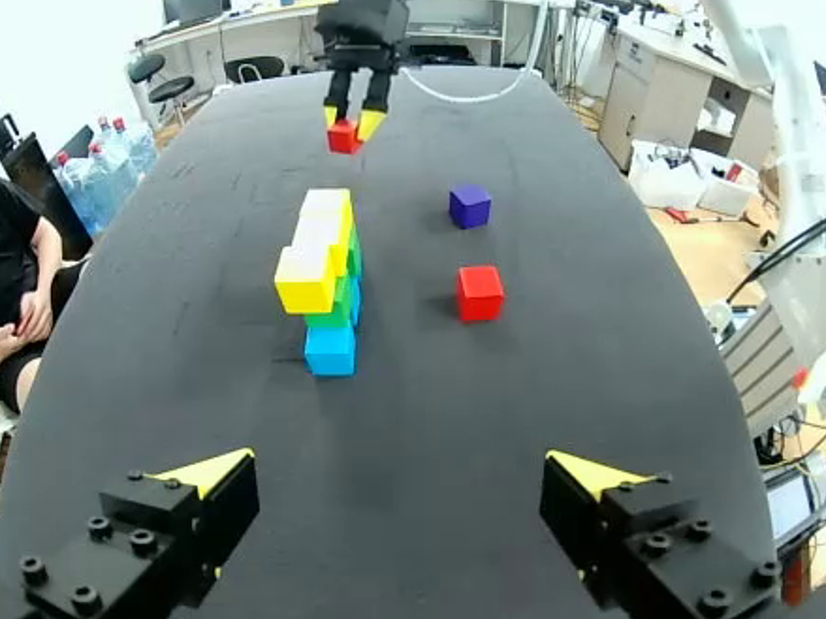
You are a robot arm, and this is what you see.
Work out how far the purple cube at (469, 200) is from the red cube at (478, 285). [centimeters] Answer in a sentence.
My estimate is 10.7cm.
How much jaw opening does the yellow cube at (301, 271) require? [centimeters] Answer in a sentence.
It measures about 3.5cm.
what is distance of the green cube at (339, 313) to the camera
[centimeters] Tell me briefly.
Close to 26.3cm.
